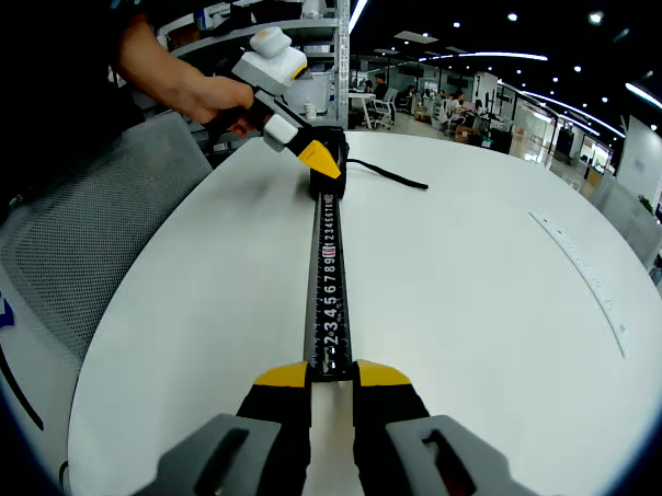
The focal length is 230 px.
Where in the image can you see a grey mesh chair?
(80,234)

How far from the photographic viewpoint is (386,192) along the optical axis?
30.8 cm

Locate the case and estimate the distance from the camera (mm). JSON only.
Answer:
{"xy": [334, 139], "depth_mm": 254}

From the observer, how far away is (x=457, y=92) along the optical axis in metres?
4.261

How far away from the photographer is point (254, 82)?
0.206 meters

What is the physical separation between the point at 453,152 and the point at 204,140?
3.948 ft

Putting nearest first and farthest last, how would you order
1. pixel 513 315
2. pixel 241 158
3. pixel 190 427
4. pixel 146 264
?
pixel 190 427, pixel 513 315, pixel 146 264, pixel 241 158

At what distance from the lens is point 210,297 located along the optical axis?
17.2cm

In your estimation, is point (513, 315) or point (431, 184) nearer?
point (513, 315)

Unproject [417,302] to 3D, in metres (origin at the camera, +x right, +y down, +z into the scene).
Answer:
(0.066, 0.042, 0.168)

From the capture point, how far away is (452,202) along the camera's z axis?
0.295 metres

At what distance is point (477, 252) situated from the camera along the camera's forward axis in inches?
8.34

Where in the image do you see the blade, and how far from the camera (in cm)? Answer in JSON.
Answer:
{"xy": [328, 278], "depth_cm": 16.6}

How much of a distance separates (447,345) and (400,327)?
3.7 cm

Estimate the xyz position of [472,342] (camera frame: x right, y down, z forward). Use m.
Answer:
(0.104, 0.068, 0.137)

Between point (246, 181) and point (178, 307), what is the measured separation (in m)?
0.245

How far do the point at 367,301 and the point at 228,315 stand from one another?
0.350ft

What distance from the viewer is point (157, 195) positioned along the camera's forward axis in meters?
0.276

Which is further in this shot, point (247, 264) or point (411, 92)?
point (411, 92)

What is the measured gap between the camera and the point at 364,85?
3.967 m
